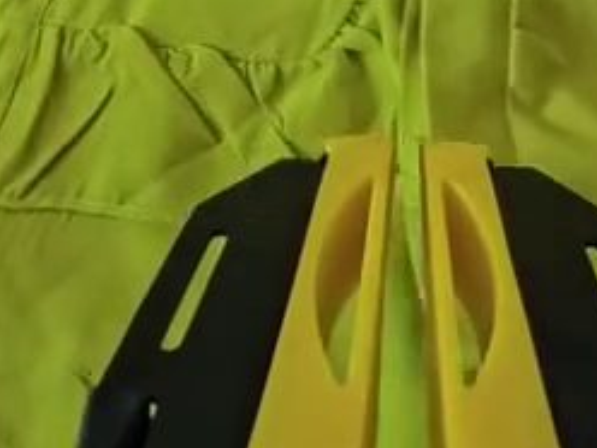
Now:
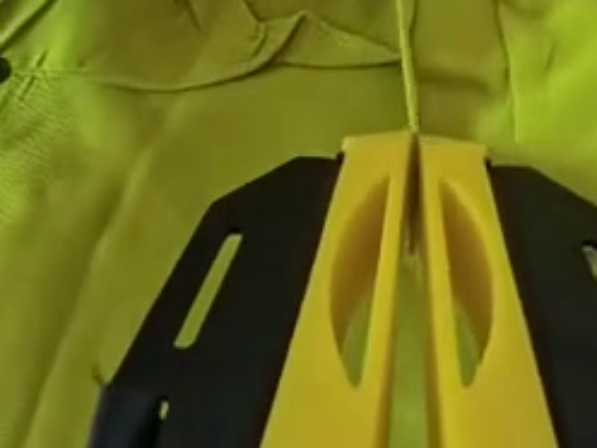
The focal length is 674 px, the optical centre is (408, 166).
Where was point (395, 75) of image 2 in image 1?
hidden
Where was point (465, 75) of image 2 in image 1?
hidden
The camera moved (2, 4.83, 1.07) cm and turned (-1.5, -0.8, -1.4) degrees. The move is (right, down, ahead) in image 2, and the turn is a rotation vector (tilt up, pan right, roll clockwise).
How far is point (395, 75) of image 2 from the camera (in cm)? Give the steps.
In image 1: hidden, so can't triangulate
Estimated depth ≈ 25.9 cm
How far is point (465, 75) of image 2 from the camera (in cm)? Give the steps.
In image 1: hidden, so can't triangulate
Estimated depth ≈ 25.1 cm
